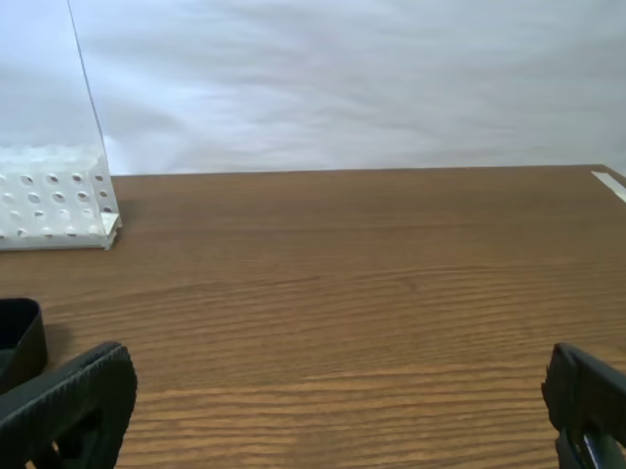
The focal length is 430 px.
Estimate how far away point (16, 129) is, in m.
0.542
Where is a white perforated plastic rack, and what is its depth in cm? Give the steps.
Position in the image: (14, 197)
Edge pixels: (22, 146), (22, 249)
Span in pixels = 249 - 146 = 103 px
Actual span: about 10.1 cm
Depth = focal length * actual span / span in pixels = 430 * 10.1 / 103 = 42.2 cm
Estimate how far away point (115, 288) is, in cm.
38.4
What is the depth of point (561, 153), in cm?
68.9
